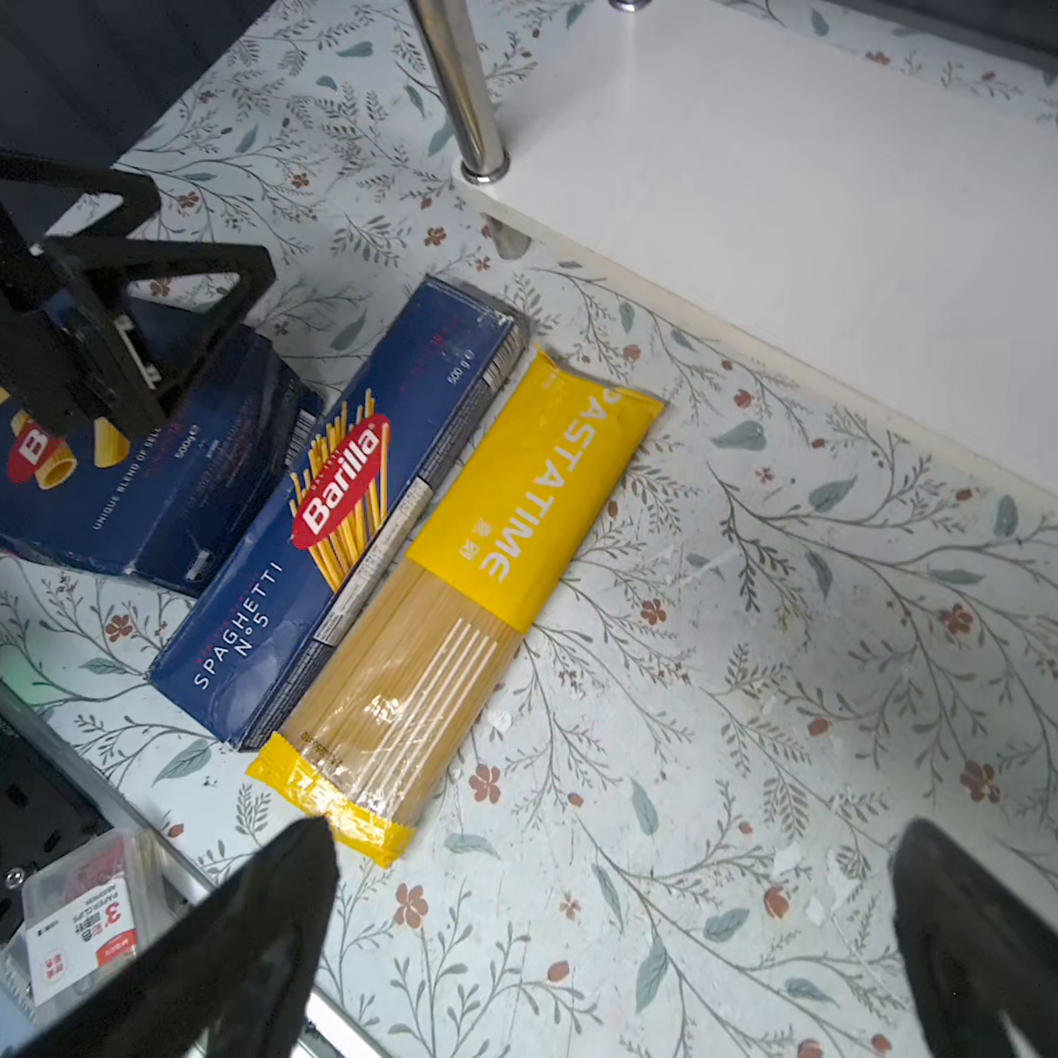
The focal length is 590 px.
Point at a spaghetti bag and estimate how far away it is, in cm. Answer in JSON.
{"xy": [358, 755], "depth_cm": 29.6}
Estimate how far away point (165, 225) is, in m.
0.46
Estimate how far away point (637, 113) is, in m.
0.36
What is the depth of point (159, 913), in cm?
29.7
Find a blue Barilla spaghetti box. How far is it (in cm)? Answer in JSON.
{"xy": [252, 644], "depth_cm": 30.8}
